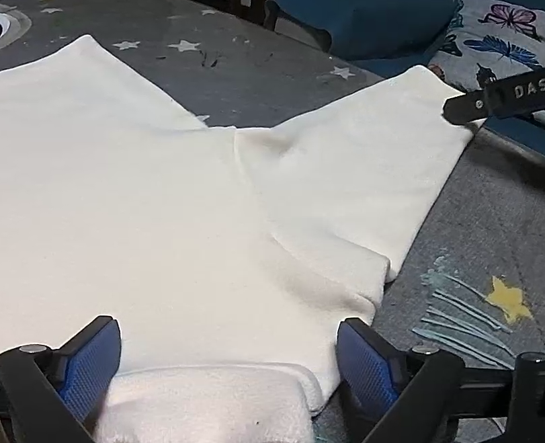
Judging by eye, the spot at pixel 202,94 is 13 inches from the camera.
In the real scene, the spot at pixel 62,223 and the spot at pixel 110,99 are separated by 5 inches, point to point.
Taking depth into account, the spot at pixel 202,94 and the spot at pixel 371,64 are 42 inches apart.
Seen from the camera, the spot at pixel 110,99 lies at a depth of 12 inches.
Between the spot at pixel 479,332 and the spot at pixel 150,4, the distance is 20 inches.
From the lens, the spot at pixel 117,312 is about 7 inches away.
